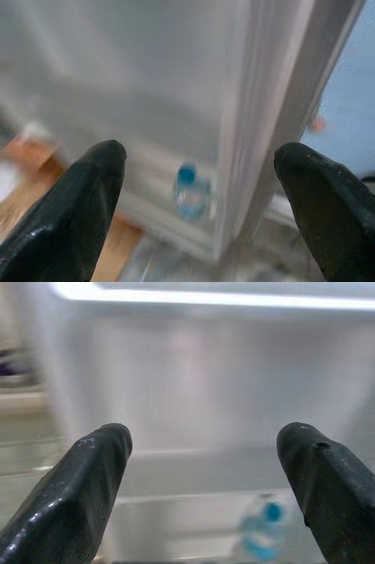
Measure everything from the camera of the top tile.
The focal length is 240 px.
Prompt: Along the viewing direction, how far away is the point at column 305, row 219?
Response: Depth: 8.0 cm.

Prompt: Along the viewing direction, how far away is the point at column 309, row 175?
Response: Depth: 7.8 cm.

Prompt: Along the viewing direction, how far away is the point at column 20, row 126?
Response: Depth: 81.3 cm.

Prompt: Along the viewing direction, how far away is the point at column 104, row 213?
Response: Depth: 7.6 cm.

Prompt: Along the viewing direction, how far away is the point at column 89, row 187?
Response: Depth: 6.7 cm.

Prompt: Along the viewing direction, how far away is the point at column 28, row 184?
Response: Depth: 99.2 cm.

